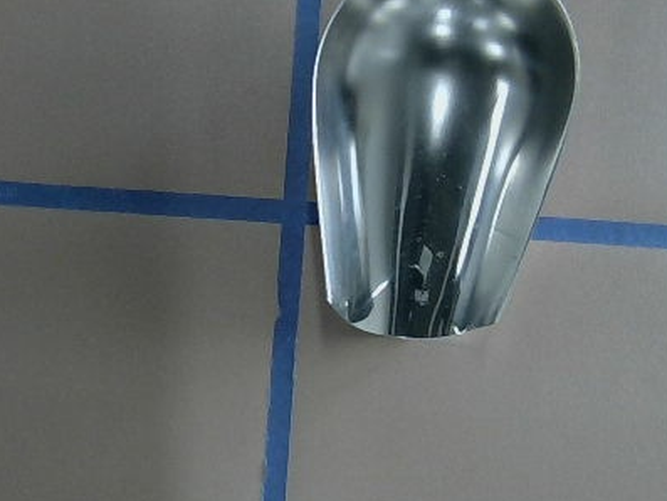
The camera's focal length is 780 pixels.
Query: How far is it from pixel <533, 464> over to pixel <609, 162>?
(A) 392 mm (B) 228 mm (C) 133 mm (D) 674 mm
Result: (C)
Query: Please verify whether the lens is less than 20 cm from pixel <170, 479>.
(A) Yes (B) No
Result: (B)
